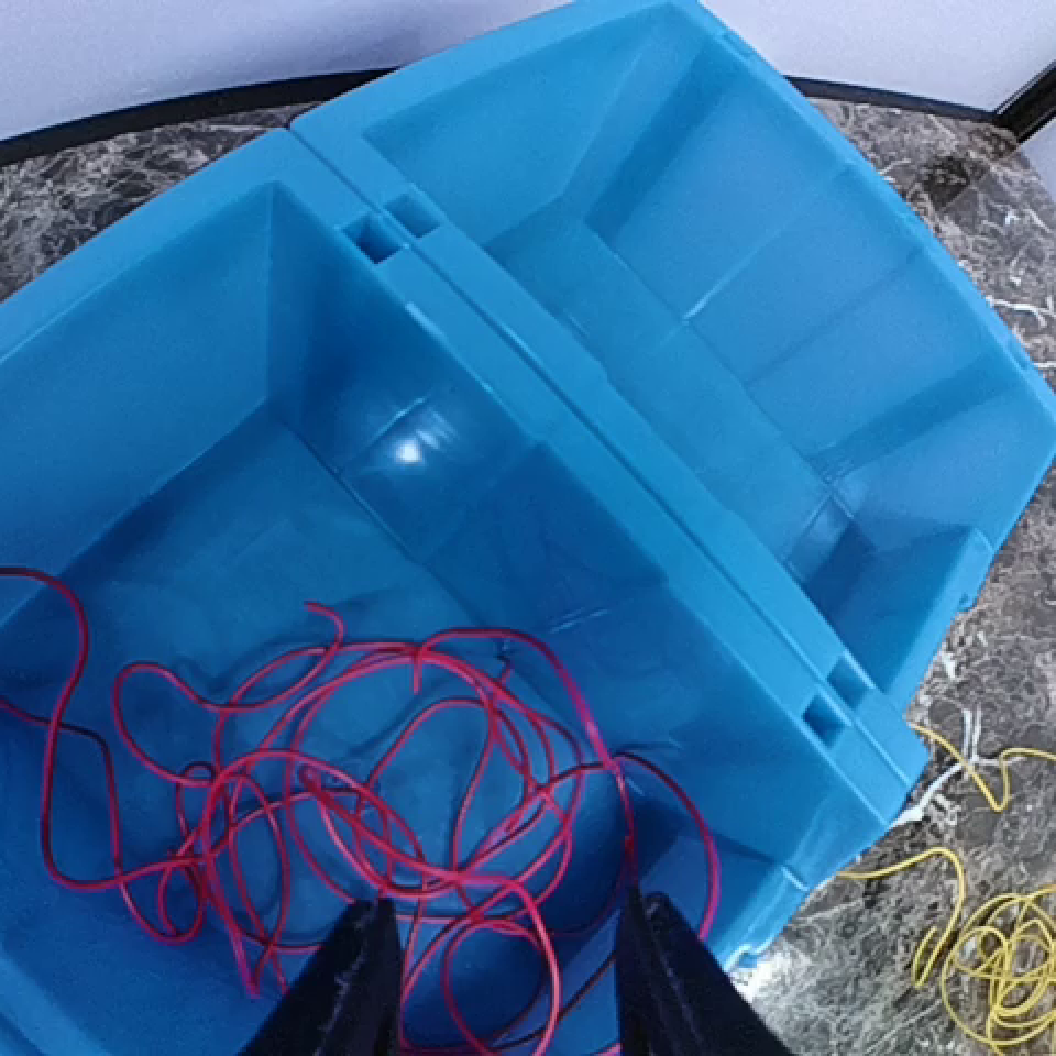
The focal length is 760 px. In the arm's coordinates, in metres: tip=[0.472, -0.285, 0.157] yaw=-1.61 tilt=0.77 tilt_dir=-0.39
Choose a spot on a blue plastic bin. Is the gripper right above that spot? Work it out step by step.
Blue plastic bin: pixel (306, 383)
Spot straight below the gripper: (370, 834)
Error right in the picture ≈ -0.027 m
Error up in the picture ≈ 0.124 m
Picture right, in the arm's axes = (cos(yaw), sin(yaw)) = (cos(-1.61), sin(-1.61)) = (-0.039, -0.999)
Picture up, in the arm's axes = (-sin(yaw), cos(yaw)) = (0.999, -0.039)
Move = error right × picture right + error up × picture up = -0.027 × (-0.039, -0.999) + 0.124 × (0.999, -0.039) = (0.125, 0.022) m
New position = tip + move = (0.472, -0.285) + (0.125, 0.022) = (0.597, -0.263) m
Length of the move = √(0.125² + 0.022²) = 0.127 m
Lined up (within 0.02 m)? 0.127 ≥ 0.02, so no
